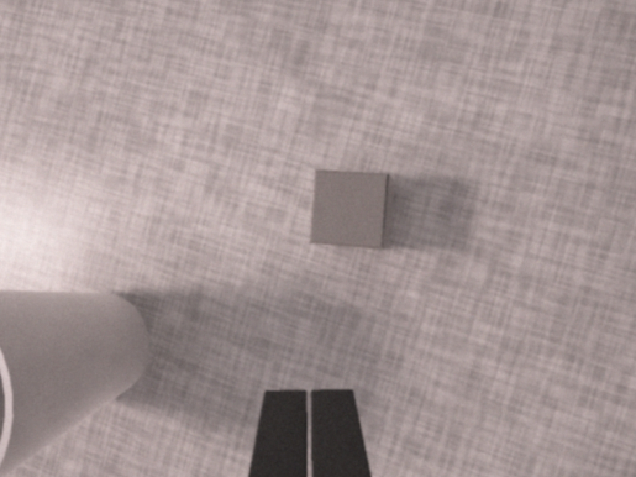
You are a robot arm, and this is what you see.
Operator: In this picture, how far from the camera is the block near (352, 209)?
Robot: 23.9 centimeters, roughly.
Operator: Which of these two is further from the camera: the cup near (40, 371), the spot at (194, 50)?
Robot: The spot at (194, 50) lies farther out.
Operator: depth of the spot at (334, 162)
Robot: 27.4 centimeters.
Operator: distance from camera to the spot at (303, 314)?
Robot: It's roughly 27.7 centimeters from the lens.
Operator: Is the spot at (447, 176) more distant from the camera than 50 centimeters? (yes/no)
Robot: no
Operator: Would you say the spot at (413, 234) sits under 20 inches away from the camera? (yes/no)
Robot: yes
